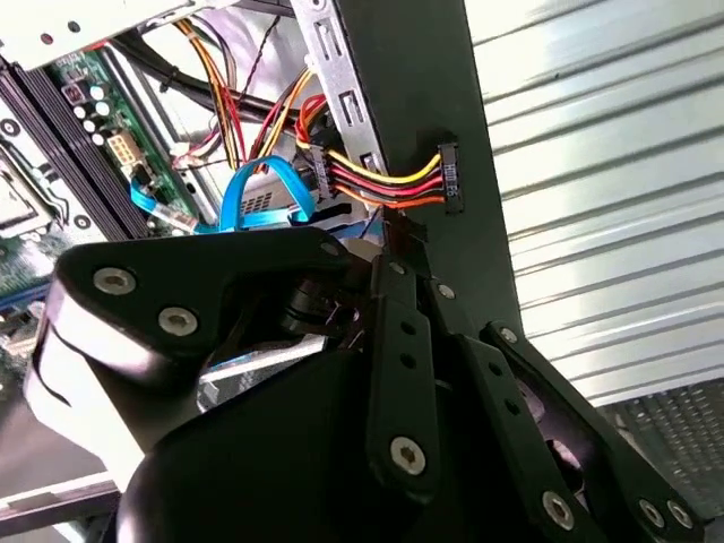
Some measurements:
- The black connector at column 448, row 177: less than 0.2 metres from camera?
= yes
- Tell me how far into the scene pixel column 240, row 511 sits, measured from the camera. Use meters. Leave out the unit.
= 0.055
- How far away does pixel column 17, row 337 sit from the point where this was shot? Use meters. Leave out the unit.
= 0.386
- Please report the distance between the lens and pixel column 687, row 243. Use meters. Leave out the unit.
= 0.388
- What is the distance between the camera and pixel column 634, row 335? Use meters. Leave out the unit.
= 0.443
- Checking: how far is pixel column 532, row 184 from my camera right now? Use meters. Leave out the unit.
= 0.353
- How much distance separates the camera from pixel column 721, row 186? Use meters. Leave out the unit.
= 0.358
